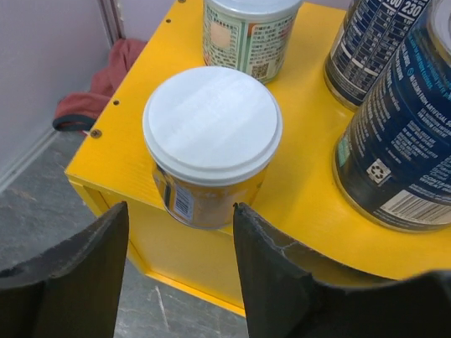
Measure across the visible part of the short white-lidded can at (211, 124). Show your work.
Physical size ≈ 8.4 cm
Endpoints: (172, 214), (236, 70)
Apparent size = √((236 - 172)² + (214 - 70)²) = 158 px
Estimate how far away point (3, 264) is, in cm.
54.8
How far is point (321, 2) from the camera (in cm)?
43.6
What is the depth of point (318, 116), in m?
0.241
